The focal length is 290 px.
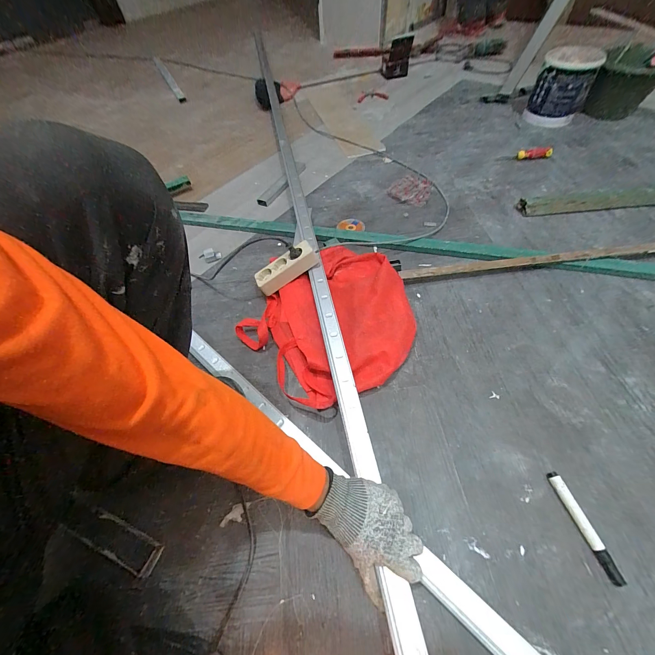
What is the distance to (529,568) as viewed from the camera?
1.363 feet

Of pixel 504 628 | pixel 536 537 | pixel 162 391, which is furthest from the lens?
pixel 536 537

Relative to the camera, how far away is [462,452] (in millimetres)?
506

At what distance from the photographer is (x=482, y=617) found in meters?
0.38

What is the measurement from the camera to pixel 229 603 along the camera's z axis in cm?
42.0

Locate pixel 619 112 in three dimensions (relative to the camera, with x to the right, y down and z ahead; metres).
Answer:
(1.080, -0.796, 1.068)

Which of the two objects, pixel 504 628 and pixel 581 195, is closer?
pixel 504 628

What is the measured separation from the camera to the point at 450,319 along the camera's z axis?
665mm

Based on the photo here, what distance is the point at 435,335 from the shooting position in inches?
25.32

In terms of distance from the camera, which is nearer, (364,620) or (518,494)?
(364,620)

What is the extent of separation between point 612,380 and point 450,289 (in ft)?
1.15

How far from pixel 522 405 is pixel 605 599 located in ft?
0.89

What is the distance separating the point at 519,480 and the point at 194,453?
50.6cm

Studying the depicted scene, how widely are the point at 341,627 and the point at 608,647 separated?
1.124ft

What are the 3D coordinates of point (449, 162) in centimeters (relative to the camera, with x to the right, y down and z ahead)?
(44.3, -59.9, 105.3)

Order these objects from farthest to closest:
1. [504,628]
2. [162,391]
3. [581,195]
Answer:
1. [581,195]
2. [504,628]
3. [162,391]

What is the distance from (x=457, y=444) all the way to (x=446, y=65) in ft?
6.24

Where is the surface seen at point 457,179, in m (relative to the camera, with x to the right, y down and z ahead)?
(0.440, -0.504, 0.983)

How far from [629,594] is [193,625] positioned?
0.60 metres

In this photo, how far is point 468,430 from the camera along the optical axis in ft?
1.73

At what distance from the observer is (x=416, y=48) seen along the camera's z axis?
1.46m

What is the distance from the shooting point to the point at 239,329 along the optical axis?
67.1 cm
